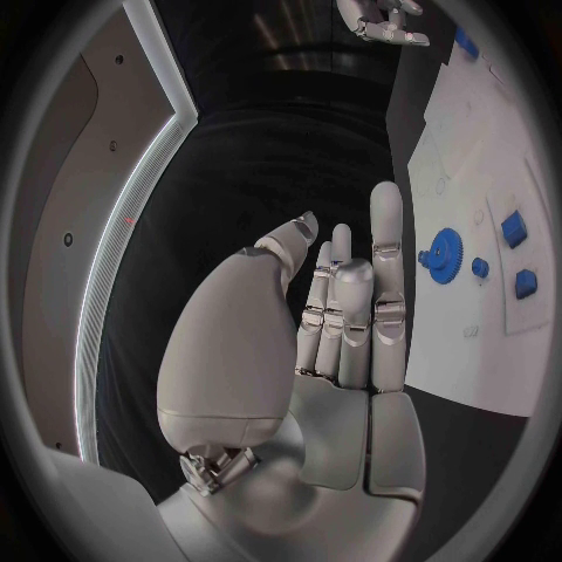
Estimate the camera's range to the surface at (141, 315).
Answer: 67cm
Depth estimate for the surface at (328, 162), please.
Answer: 68cm
Let me know the depth of the surface at (152, 249).
Answer: 74cm
how far away is the surface at (357, 158) from the camera in this shot
Answer: 66cm
Depth reading at the surface at (182, 235)?
Answer: 72cm
What is the distance between the camera and the surface at (276, 125)?
Answer: 79cm
does the camera sit more than 40cm from the surface at (183, 184)
Write 1 for yes and 0 for no.
Answer: 1
